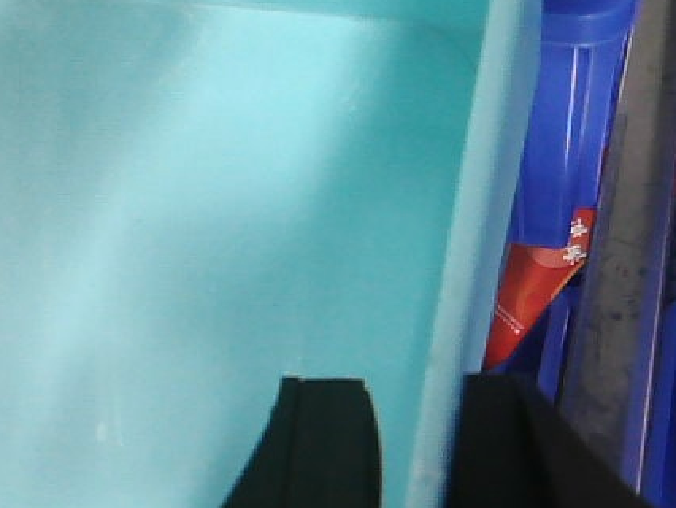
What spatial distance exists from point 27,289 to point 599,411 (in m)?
0.241

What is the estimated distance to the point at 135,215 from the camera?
8.84 inches

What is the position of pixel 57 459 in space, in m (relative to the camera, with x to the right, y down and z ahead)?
(-0.074, 0.054, 0.219)

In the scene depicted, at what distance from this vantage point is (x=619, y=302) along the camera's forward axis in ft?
1.222

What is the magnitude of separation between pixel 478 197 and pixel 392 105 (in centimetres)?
10.9

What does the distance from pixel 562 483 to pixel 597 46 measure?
23.2 cm

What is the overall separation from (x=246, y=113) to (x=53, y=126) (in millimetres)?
56

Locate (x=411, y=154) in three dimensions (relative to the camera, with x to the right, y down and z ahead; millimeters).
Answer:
(21, -28, 218)

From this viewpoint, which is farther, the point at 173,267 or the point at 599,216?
the point at 599,216

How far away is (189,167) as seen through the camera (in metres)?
0.223

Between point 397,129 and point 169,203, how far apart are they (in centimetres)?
6.7

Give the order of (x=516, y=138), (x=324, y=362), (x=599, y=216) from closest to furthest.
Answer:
(x=516, y=138), (x=324, y=362), (x=599, y=216)

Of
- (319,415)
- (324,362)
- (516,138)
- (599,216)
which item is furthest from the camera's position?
(599,216)

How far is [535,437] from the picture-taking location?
95mm

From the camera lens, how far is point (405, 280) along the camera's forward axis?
0.212 metres

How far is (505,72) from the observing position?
0.123 meters

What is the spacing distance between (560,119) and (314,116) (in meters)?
0.136

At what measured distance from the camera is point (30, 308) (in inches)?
8.83

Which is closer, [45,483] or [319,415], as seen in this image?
[319,415]

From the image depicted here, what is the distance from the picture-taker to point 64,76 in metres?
0.235

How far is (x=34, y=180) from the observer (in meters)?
0.230

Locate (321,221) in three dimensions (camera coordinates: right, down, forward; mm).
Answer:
(-5, -9, 218)
